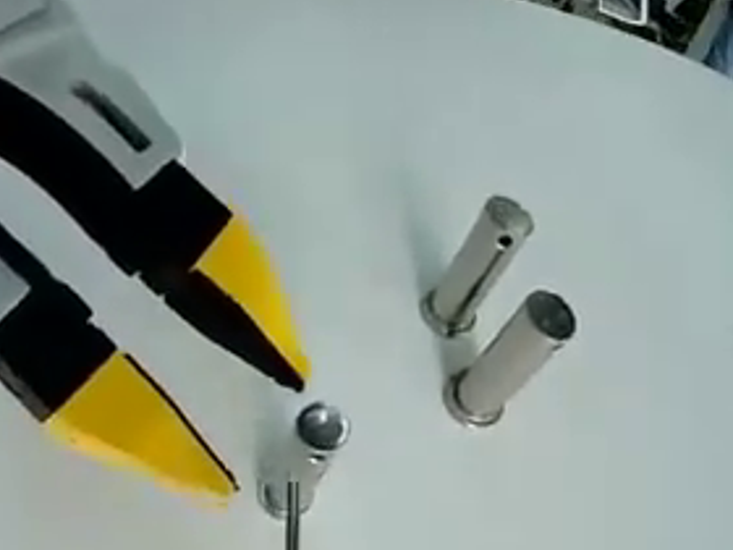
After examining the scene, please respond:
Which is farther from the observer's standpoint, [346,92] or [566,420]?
[346,92]

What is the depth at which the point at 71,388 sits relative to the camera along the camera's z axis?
98 millimetres

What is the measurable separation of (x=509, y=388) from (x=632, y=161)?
0.29m

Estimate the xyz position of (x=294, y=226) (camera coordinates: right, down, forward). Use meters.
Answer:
(-0.032, -0.022, 0.251)

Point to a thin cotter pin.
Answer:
(289, 540)

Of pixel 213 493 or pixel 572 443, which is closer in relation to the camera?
pixel 213 493

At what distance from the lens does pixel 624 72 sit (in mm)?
525

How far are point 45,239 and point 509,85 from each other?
342mm

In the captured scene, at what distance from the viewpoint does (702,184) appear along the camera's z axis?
1.375 ft

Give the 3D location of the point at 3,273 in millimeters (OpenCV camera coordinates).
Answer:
(-73, -2, 96)

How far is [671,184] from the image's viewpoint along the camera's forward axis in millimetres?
394

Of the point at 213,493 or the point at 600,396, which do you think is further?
the point at 600,396

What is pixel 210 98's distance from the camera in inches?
11.80

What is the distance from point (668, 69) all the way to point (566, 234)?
48.2 cm

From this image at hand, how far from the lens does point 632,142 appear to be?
1.358ft

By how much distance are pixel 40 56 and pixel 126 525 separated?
0.14 metres

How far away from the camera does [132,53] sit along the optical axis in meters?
0.32

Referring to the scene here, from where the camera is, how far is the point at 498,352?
0.19 metres
